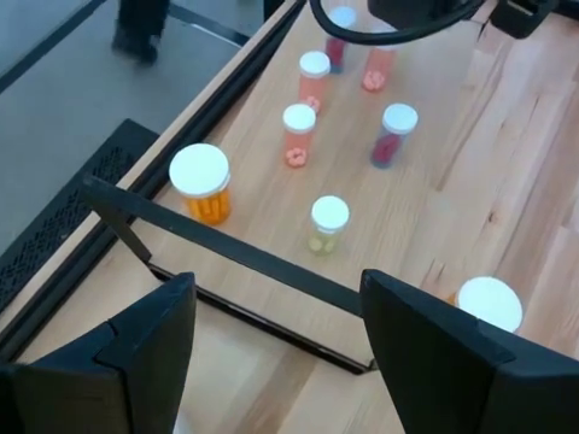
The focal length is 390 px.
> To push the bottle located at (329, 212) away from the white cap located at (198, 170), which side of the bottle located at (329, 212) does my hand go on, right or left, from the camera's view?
left
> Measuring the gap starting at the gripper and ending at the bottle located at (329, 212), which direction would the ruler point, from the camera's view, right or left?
right
